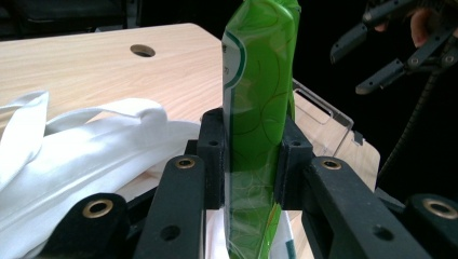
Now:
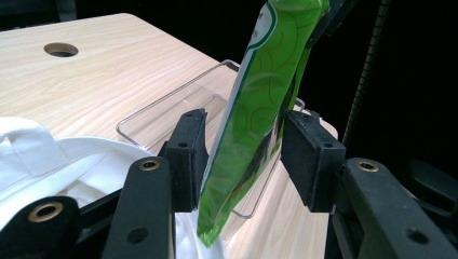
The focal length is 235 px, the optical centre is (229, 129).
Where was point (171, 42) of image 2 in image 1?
hidden
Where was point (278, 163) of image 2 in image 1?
hidden
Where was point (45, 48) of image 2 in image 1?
[131, 48]
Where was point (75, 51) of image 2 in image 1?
[152, 52]
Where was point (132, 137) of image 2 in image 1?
hidden
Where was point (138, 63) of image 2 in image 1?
[202, 68]
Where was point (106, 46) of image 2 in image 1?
[176, 51]
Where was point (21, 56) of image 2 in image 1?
[114, 53]
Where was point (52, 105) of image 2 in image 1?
[137, 95]
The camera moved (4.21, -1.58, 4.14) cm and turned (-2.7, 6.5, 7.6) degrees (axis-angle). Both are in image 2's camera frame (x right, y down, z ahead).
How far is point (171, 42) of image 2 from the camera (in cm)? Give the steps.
Same point in image 1: hidden, so can't triangulate
Depth ≈ 56.2 cm
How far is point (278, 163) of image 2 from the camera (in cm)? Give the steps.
Same point in image 1: hidden, so can't triangulate
Depth ≈ 38.3 cm
